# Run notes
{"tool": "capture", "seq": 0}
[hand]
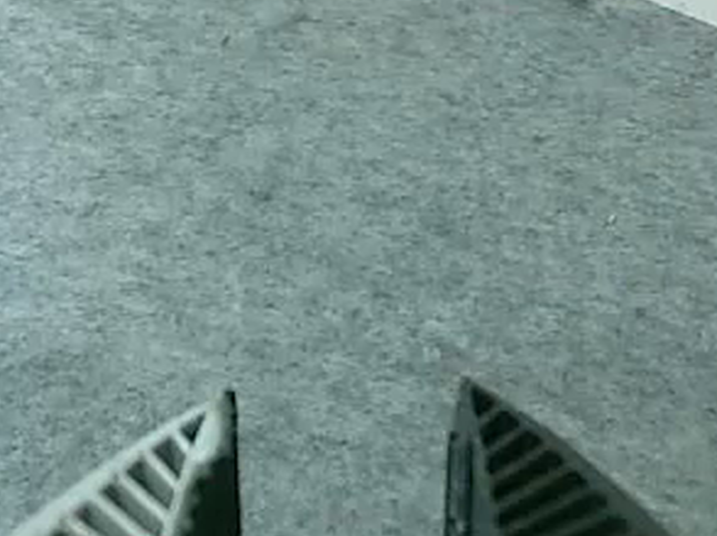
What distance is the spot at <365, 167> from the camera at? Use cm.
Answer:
36.5 centimeters
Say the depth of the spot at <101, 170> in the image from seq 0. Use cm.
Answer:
35.0 centimeters
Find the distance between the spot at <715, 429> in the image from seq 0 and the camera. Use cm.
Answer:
29.5 centimeters
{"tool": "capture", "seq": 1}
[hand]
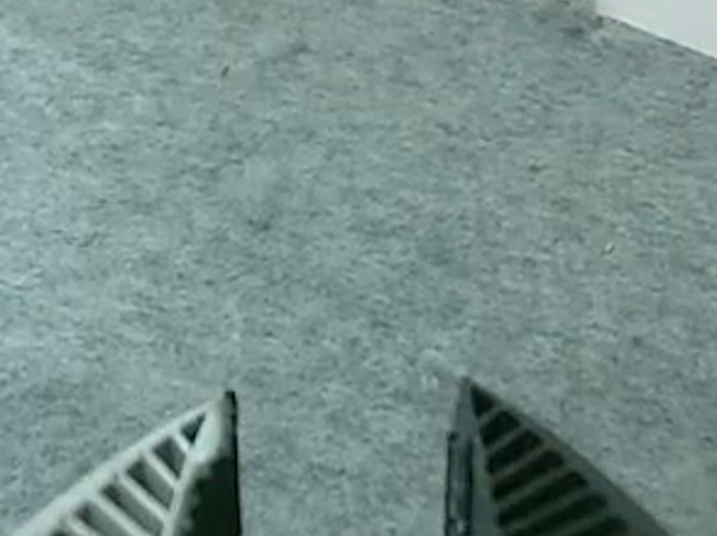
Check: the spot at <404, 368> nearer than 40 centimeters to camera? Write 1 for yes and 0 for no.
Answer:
1
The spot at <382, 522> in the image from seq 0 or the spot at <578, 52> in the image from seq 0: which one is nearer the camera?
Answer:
the spot at <382, 522> in the image from seq 0
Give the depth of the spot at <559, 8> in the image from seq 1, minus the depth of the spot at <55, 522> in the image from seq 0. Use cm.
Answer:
37.8 centimeters
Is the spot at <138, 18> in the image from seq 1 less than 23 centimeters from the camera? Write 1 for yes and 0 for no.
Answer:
0
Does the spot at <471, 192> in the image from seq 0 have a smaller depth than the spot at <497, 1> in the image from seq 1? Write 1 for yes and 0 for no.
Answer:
1
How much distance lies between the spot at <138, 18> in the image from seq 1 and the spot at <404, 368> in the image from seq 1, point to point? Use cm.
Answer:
20.9 centimeters
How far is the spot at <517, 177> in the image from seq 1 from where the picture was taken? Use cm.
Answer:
38.5 centimeters
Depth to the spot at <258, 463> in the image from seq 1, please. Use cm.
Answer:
27.8 centimeters
